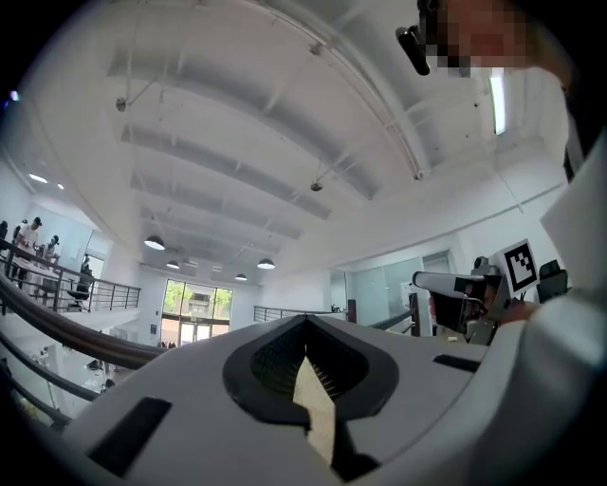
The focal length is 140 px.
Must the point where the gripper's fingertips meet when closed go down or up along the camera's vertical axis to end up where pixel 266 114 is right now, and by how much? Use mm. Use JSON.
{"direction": "up", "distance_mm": 2120}

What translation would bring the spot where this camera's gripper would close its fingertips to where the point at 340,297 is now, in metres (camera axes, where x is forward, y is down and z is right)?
(5.263, 2.083, 1.471)

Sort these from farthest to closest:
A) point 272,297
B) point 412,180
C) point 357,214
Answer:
point 272,297 → point 357,214 → point 412,180

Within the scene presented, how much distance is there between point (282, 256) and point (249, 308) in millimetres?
3424

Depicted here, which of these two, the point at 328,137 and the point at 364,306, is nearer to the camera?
the point at 328,137

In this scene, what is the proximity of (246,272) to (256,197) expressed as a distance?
435.7 centimetres

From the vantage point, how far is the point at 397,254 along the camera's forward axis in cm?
376.9

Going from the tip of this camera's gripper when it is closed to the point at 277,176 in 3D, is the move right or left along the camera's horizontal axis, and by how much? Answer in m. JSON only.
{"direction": "left", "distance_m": 0.614}

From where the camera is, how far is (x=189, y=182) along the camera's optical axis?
301.2cm

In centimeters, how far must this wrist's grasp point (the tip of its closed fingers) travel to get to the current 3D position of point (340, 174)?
310.8

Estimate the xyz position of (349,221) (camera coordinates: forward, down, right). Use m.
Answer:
(3.887, -0.618, 1.289)

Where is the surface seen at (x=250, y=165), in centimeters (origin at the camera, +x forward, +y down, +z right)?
(283.8, -172.6, -116.2)

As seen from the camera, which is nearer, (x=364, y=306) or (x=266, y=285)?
(x=364, y=306)

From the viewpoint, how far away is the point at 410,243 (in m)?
2.563

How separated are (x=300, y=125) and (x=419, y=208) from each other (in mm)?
2815

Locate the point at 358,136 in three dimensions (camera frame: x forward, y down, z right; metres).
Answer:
(2.098, -1.905, 0.981)

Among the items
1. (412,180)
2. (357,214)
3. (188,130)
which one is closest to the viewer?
(188,130)

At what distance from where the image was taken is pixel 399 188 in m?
2.882

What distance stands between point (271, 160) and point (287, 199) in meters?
1.123

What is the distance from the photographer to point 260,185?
10.641 ft

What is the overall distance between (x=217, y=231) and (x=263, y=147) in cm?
364.2

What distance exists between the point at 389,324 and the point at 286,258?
4919 mm

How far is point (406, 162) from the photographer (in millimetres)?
2153

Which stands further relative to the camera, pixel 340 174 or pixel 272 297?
pixel 272 297

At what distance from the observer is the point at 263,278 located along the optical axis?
717.0cm

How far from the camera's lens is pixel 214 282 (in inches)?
232.18

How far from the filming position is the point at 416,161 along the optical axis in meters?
2.107
